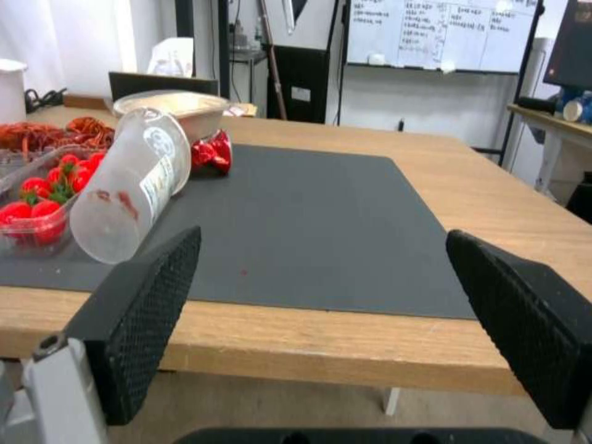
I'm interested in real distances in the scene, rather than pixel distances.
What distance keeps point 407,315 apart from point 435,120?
298.7 cm

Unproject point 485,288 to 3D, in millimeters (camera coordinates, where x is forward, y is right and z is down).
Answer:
(99, 63, 16)

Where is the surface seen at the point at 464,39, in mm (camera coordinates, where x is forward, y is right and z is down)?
(2369, 1332, -1108)

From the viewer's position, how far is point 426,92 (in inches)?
108.97

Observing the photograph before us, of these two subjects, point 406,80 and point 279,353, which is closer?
point 279,353

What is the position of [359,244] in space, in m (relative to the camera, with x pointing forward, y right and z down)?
(0.341, 0.070, 0.018)

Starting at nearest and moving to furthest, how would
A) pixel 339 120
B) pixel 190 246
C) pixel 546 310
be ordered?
pixel 546 310 → pixel 190 246 → pixel 339 120

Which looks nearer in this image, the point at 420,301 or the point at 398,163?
the point at 420,301

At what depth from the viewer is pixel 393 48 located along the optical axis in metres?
2.366

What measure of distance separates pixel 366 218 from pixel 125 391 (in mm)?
350

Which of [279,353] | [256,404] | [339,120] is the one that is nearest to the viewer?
[279,353]

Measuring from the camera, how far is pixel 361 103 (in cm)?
279.8

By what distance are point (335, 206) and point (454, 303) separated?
179 millimetres

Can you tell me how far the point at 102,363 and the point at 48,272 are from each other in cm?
24.8

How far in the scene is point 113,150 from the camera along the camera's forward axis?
28.7 cm

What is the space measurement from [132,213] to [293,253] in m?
0.152

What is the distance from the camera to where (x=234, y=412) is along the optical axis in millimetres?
1002

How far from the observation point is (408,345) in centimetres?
22.7

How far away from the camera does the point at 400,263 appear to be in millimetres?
318

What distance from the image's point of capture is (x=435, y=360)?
21.5 centimetres

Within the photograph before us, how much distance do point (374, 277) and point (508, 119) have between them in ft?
10.383

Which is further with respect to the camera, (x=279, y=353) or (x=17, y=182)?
(x=17, y=182)

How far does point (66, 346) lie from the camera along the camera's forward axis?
6.3 centimetres
